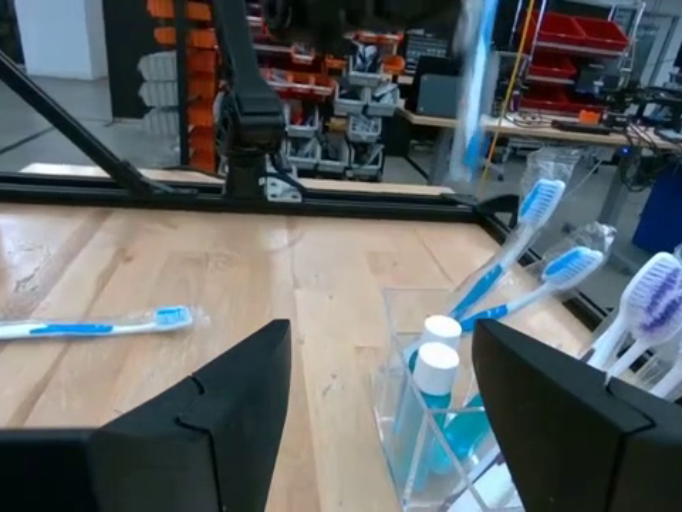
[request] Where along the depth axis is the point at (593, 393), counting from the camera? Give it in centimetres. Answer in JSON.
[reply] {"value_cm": 6.7}
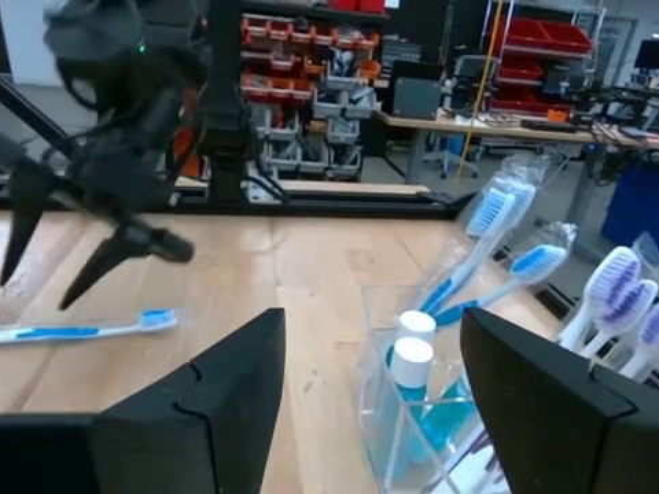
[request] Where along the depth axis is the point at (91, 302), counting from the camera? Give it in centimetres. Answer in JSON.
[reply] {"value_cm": 42.6}
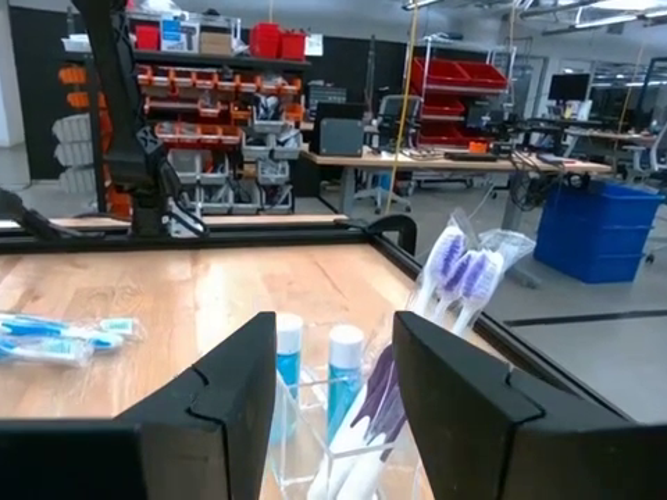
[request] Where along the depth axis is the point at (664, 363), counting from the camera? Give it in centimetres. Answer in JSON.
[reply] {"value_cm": 215.8}
